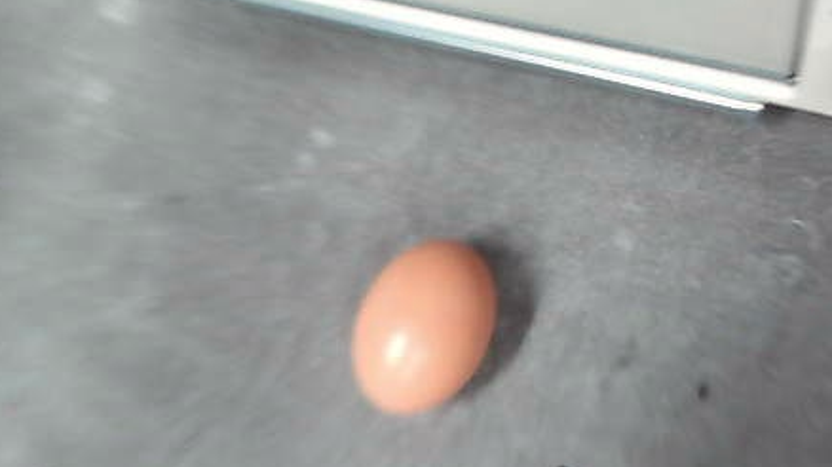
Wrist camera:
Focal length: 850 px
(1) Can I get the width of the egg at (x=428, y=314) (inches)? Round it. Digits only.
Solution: 2
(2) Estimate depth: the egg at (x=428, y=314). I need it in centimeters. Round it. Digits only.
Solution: 27
